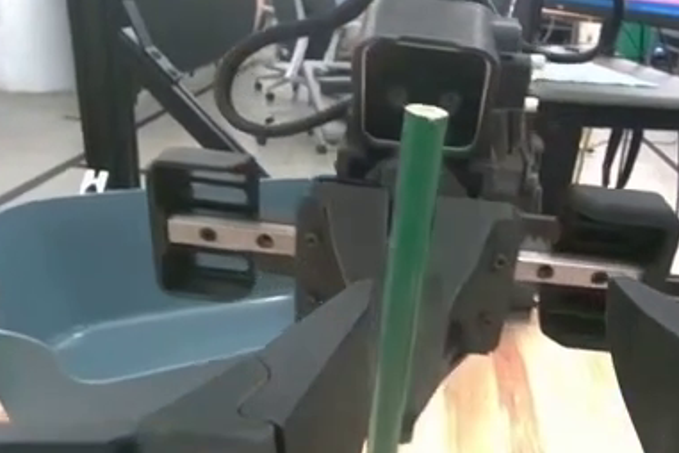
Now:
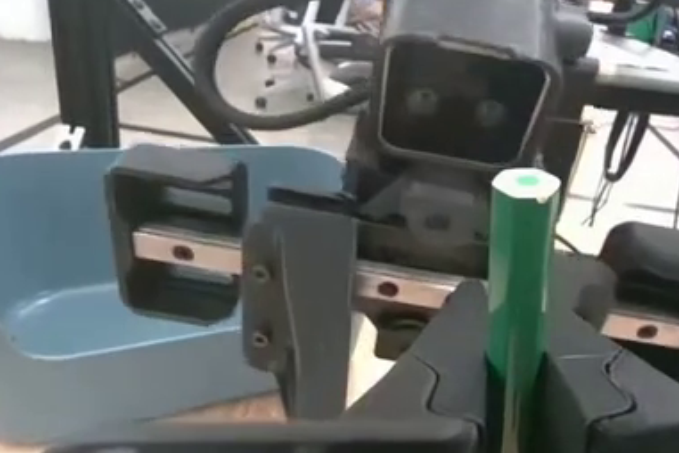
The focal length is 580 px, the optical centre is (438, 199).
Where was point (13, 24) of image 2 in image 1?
[16, 77]
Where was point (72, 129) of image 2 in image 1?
[96, 173]
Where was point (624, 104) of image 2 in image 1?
[617, 121]
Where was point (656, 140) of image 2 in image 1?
[653, 154]
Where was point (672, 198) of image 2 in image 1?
hidden
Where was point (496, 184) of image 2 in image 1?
moved
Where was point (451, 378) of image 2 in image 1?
on the gripper
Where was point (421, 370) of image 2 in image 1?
on the gripper
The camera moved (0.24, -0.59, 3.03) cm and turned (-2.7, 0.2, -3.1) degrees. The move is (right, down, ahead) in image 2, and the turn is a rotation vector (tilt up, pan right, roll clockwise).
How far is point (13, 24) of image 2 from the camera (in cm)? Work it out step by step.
In image 1: (16, 77)
Lens distortion: small
With the camera's turn undone = (16, 77) rotated by (2.7, -0.2, 3.1) degrees = (16, 25)
Parallax in x = 16 − 13 = 3 px, too small to triangulate
Depth ≈ 362.1 cm
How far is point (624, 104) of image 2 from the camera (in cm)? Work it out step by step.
In image 1: (617, 121)
Lens distortion: small
With the camera's turn undone = (617, 121) rotated by (2.7, -0.2, 3.1) degrees = (621, 103)
Parallax in x = 621 − 624 = -3 px, too small to triangulate
Depth ≈ 96.0 cm
